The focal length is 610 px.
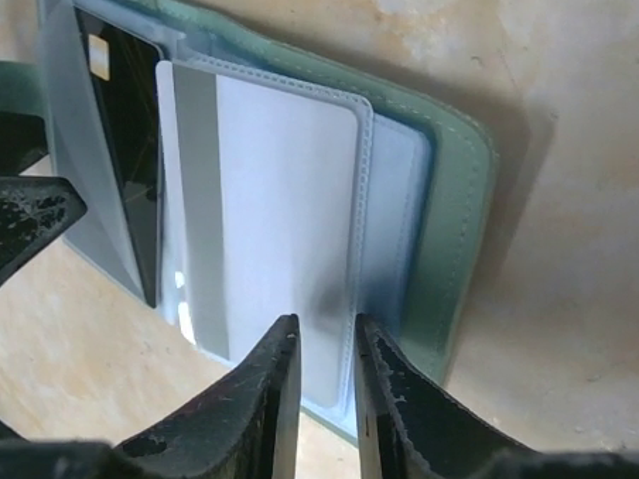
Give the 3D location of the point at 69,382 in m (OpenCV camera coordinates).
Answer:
(-0.121, 0.069, 0.301)

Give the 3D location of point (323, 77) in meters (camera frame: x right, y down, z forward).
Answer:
(0.001, -0.035, 0.134)

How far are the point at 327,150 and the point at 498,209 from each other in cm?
3.8

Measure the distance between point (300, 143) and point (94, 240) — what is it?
10.2 centimetres

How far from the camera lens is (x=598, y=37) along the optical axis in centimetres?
9.9

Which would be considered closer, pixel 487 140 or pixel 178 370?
pixel 487 140

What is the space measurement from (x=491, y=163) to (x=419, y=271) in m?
0.03

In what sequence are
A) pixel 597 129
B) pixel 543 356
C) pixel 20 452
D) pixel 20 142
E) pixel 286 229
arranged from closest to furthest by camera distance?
pixel 20 452
pixel 597 129
pixel 543 356
pixel 286 229
pixel 20 142

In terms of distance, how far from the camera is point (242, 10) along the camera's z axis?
0.15 metres

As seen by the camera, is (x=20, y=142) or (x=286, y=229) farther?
(x=20, y=142)

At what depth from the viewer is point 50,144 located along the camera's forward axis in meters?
0.21

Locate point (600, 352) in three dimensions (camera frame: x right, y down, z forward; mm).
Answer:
(56, 22, 119)

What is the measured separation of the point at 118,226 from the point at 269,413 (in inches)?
4.73

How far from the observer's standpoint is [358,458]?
180mm

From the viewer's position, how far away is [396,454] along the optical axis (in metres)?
0.07

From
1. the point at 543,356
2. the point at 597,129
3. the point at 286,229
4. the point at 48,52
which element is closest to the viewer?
the point at 597,129

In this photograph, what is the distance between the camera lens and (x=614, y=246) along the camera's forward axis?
0.11 m

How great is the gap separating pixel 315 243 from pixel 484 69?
0.06 metres

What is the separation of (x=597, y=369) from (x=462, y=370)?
3.2 cm

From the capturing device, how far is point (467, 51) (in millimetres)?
115

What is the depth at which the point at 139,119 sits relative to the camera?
170mm

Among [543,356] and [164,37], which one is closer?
[543,356]

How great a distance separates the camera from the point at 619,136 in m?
0.10
